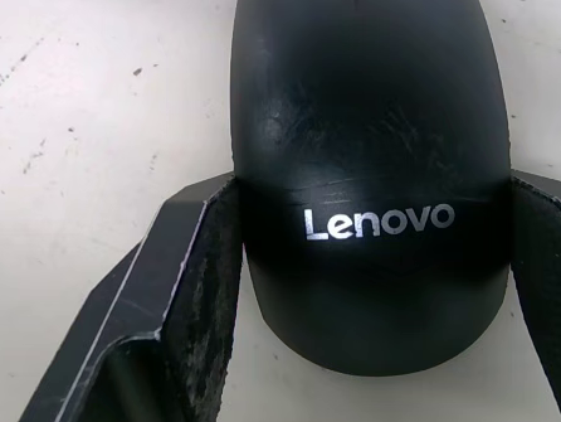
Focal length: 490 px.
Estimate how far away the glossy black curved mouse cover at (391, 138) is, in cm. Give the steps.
Real size: about 5.2 cm
Edge pixels: (233, 154), (506, 127)
Size in the image = sqrt((506 - 233)^2 + (154 - 127)^2) = 274 px
Distance = focal length * real size / size in the image = 490 * 5.2 / 274 = 9.3 cm
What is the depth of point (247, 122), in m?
0.093
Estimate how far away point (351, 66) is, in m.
0.089
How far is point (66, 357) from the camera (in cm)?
5.4
